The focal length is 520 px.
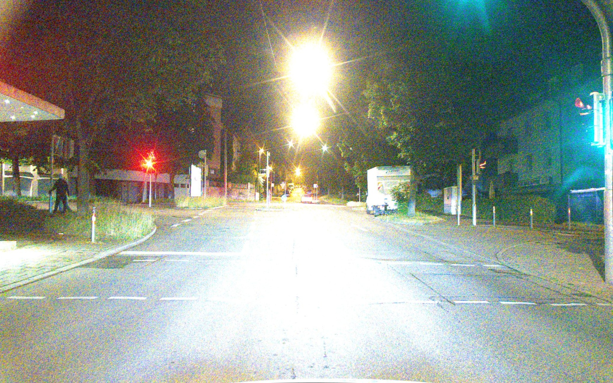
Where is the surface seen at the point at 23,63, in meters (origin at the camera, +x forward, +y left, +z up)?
(14.94, 8.34, 3.46)

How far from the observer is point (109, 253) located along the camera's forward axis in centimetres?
1201

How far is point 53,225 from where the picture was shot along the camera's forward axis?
55.6 feet

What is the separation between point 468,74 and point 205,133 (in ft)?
103

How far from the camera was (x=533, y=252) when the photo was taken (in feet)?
43.1

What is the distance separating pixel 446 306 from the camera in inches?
277

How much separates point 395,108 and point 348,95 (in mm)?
16651

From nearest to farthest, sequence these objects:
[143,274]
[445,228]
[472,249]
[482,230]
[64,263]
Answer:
[143,274]
[64,263]
[472,249]
[482,230]
[445,228]

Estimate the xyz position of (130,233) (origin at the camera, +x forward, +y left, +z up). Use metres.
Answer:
(14.86, 5.22, -1.23)

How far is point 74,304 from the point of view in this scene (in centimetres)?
686

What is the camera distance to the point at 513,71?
27.5 metres

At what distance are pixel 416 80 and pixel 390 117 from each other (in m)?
2.67

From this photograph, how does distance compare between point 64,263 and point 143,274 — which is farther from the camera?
point 64,263

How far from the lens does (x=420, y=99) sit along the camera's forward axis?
82.4ft

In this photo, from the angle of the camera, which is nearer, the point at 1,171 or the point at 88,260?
the point at 88,260

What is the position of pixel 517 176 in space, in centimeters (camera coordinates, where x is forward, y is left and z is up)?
(4384, -1750, 96)

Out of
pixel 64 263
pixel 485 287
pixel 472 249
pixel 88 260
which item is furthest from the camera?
pixel 472 249

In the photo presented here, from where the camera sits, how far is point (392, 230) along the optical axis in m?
21.4

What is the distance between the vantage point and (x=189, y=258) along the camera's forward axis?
11721mm

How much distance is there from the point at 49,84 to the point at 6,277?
1283 centimetres

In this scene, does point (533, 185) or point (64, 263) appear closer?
point (64, 263)

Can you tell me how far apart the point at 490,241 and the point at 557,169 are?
24.7 meters

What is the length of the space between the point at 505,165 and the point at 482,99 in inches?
934
